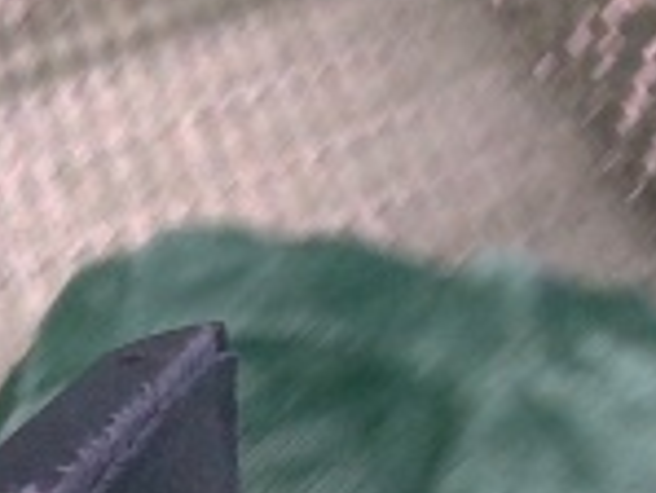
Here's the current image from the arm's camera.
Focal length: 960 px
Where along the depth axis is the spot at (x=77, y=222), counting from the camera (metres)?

Roughly 0.279 metres.

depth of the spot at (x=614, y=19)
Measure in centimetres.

Its depth is about 24.8 centimetres.

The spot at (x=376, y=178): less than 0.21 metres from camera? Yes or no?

No

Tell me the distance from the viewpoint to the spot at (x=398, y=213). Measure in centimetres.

That's 27.0 centimetres.

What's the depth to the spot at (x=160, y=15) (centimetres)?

It's about 31.5 centimetres away.

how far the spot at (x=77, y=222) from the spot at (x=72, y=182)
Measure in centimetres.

They're about 1.3 centimetres apart.

